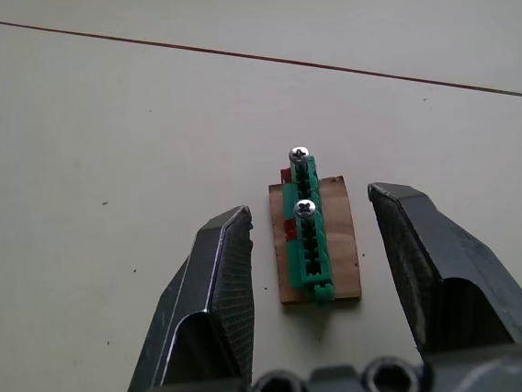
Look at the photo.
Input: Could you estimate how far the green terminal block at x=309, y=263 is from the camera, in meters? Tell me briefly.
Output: The z-distance from the camera to the green terminal block at x=309, y=263 is 0.112 meters.
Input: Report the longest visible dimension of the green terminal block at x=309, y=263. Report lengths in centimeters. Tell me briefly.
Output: From one end to the other, the green terminal block at x=309, y=263 is roughly 4.9 centimeters.
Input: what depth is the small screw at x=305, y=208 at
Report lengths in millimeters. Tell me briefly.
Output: Relative to the camera, the small screw at x=305, y=208 sits at a depth of 111 millimeters.
